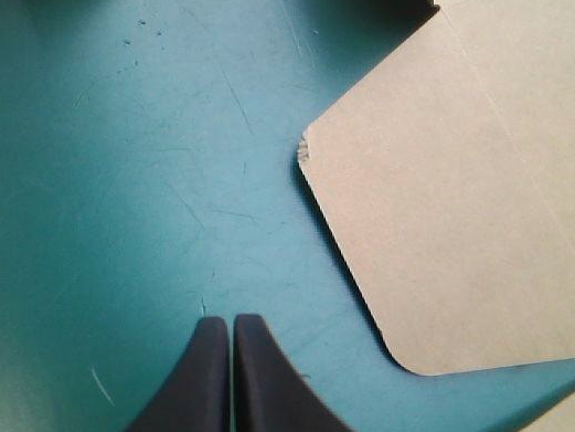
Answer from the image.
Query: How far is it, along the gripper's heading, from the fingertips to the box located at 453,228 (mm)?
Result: 143 mm from the fingertips.
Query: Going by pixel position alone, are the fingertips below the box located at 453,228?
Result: Yes.
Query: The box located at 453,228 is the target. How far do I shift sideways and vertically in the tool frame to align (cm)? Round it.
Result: Go 11 cm right and 3 cm down.
